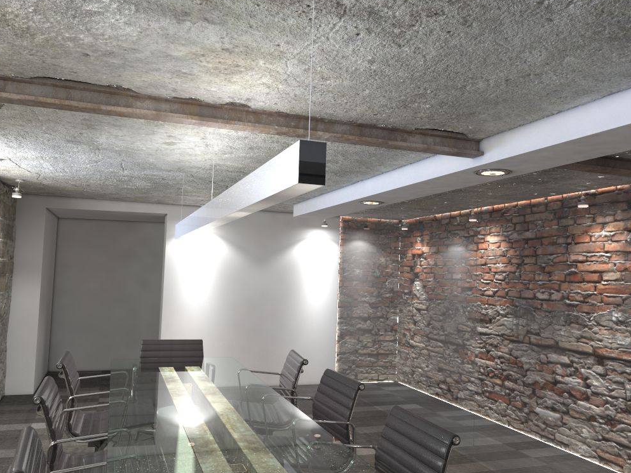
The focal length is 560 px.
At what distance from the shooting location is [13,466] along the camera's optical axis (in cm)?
158

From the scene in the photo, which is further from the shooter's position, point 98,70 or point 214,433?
point 214,433

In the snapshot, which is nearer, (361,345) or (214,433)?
(214,433)

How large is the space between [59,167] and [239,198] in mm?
2887

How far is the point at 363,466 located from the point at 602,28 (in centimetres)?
164

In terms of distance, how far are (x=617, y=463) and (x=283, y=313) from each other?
173 inches

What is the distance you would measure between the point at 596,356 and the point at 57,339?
6.50 meters

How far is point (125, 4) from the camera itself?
5.29ft

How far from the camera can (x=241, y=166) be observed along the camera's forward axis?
4.07m

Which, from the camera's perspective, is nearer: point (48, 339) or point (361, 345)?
point (361, 345)

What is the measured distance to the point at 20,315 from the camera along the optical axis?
604 centimetres

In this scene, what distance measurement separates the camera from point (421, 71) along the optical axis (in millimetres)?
2056

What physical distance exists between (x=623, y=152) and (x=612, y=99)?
1.15 meters

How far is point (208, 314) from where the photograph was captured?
6704 millimetres

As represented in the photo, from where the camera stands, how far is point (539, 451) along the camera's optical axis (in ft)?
12.3

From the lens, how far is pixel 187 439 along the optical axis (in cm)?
230

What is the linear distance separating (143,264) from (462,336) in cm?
480

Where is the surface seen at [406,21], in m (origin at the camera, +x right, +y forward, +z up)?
(0.27, 1.65, 0.63)

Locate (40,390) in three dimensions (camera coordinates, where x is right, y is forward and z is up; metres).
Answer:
(-1.23, 2.53, -0.69)

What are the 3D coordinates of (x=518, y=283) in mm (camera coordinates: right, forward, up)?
(1449, 4027, -336)

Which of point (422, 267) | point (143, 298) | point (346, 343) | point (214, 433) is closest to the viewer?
point (214, 433)

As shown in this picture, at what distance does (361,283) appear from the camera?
6588 millimetres

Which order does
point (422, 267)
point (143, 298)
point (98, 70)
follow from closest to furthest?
point (98, 70) → point (422, 267) → point (143, 298)
